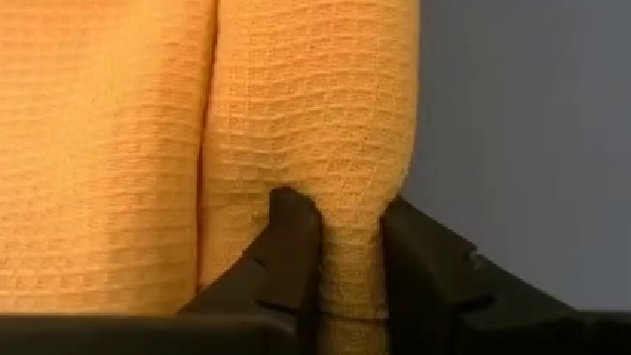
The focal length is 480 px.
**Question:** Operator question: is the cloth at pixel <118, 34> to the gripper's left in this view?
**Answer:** yep

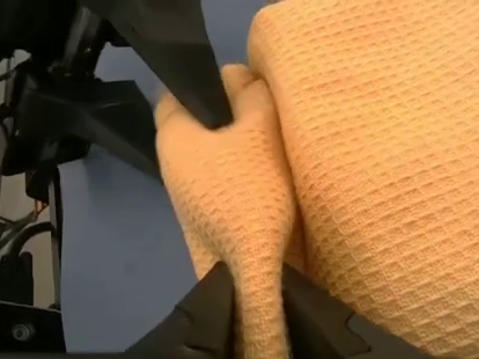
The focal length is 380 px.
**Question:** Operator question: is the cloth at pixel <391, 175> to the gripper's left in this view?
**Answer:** nope

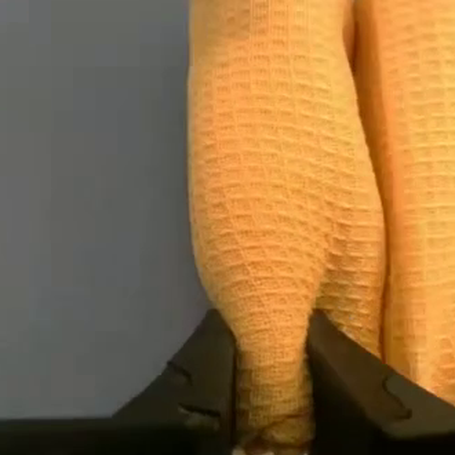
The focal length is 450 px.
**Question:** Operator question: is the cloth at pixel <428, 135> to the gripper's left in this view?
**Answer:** nope

